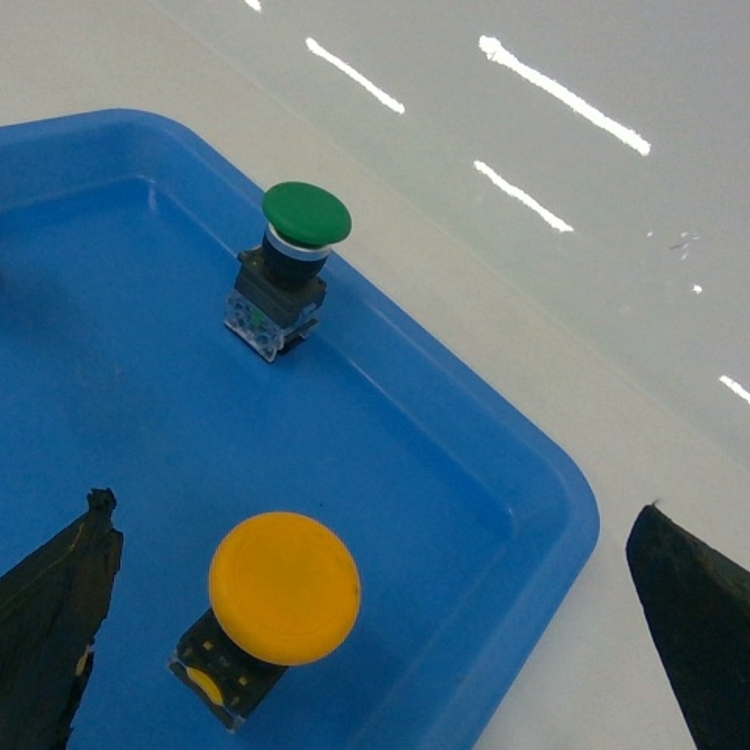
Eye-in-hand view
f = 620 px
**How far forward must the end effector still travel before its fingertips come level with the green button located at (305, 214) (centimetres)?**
Approximately 17.8 centimetres.

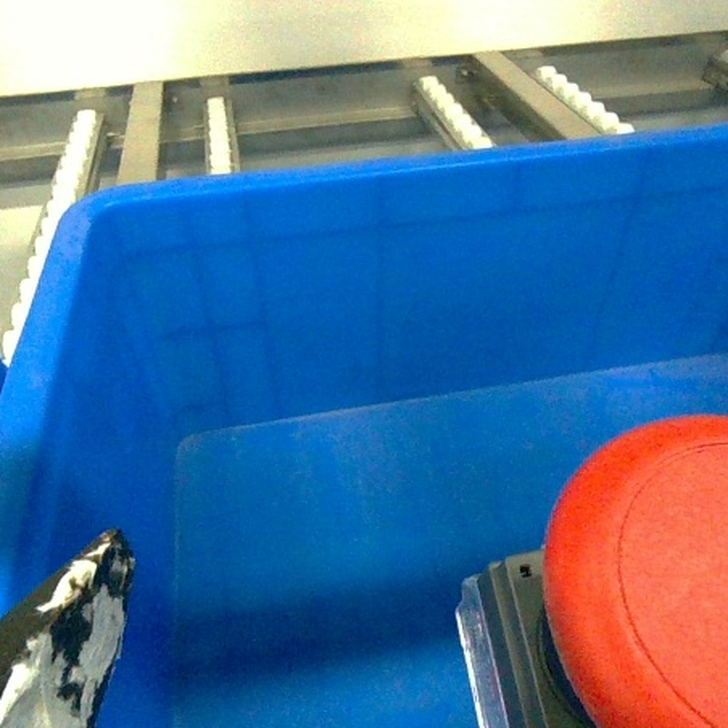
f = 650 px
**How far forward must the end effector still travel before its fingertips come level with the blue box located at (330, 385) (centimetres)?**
Approximately 26.9 centimetres.

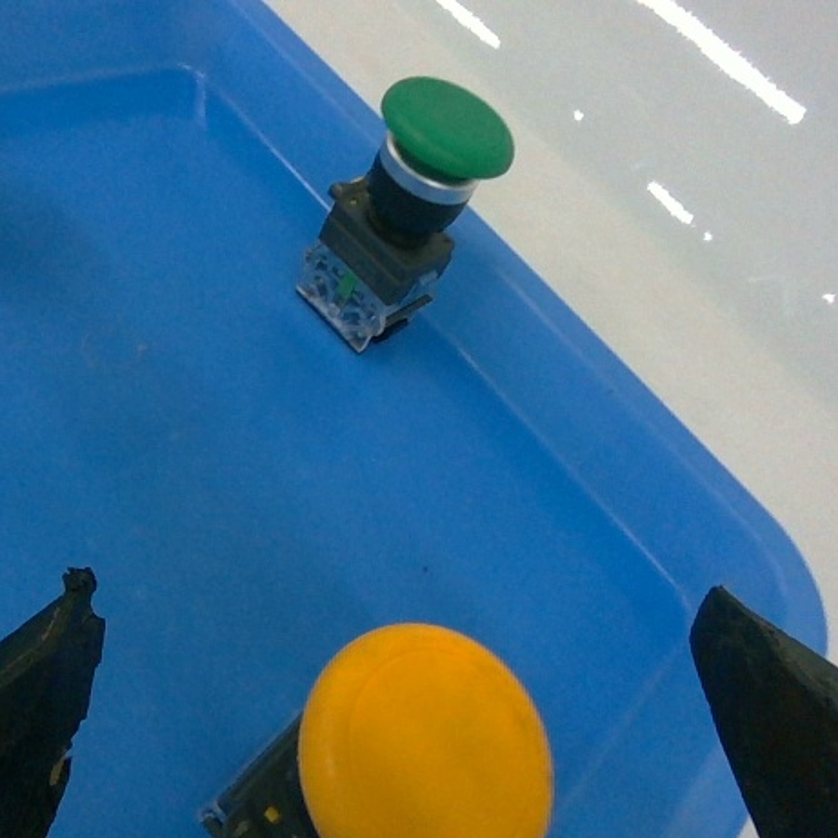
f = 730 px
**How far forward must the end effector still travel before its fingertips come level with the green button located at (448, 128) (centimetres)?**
Approximately 13.0 centimetres.

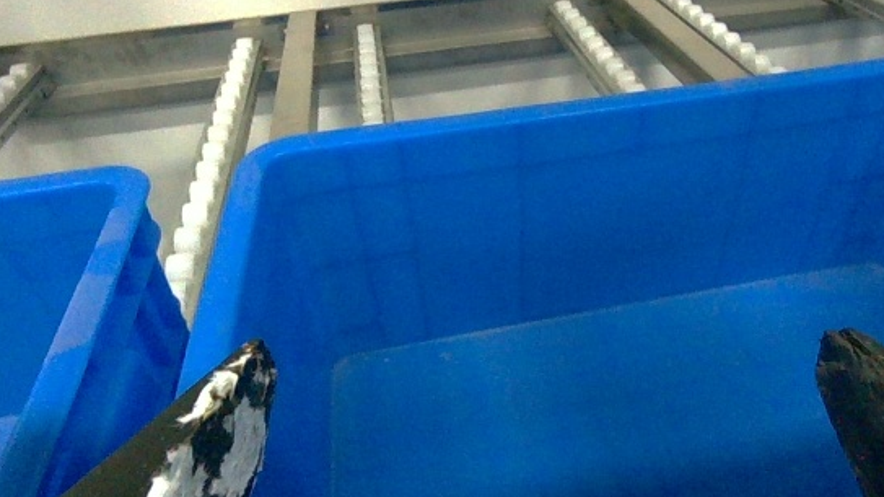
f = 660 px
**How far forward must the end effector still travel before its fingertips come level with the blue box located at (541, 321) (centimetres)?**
Approximately 26.5 centimetres.

